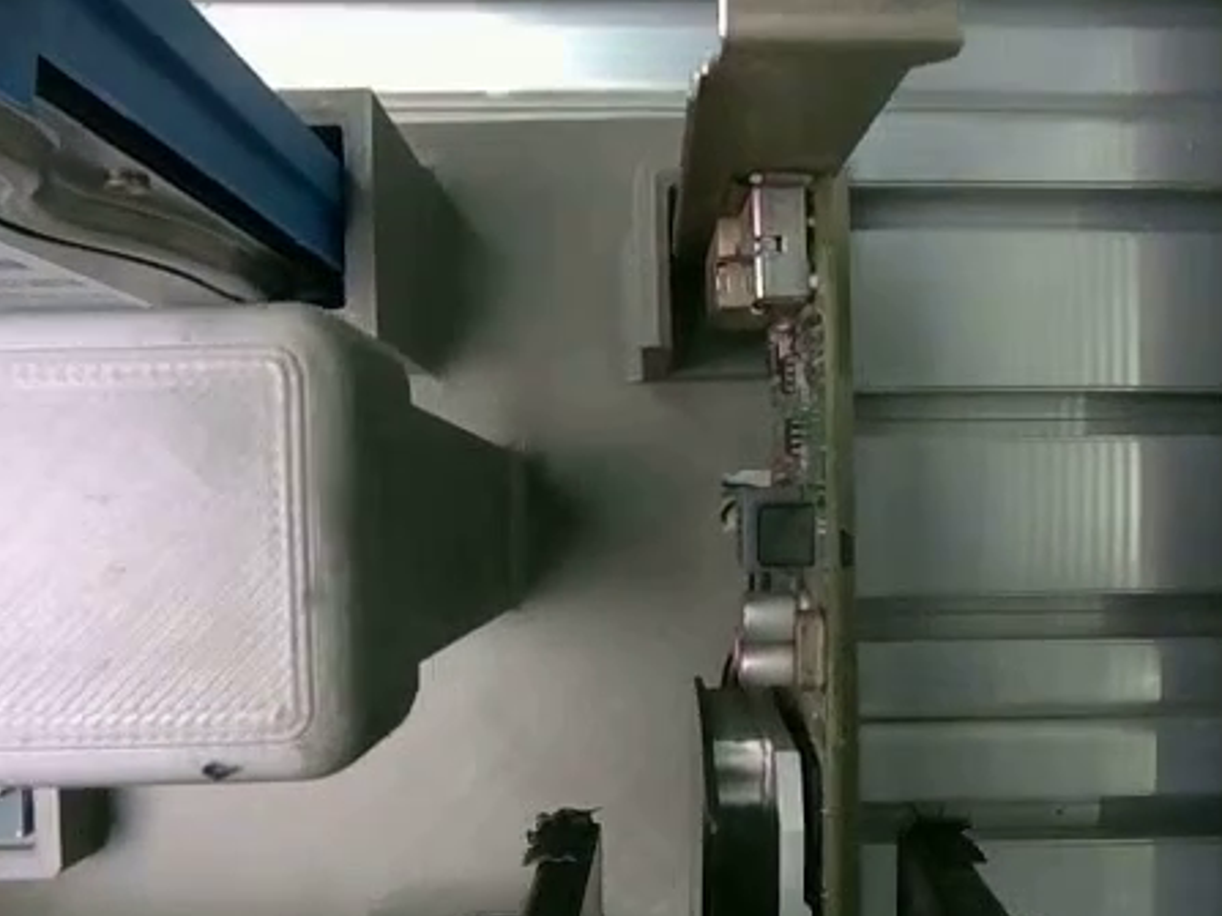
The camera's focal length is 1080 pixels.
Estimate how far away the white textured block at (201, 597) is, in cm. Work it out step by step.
Physical size ~ 2.7 cm
Endpoints: (193, 312), (207, 777)
Apparent size = sqrt((207 - 193)**2 + (777 - 312)**2) = 465 px
Depth = focal length * physical size / apparent size = 1080 * 2.7 / 465 = 6.3 cm
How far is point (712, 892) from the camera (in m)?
0.13
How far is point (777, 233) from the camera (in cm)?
12.3
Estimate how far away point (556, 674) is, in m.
0.20
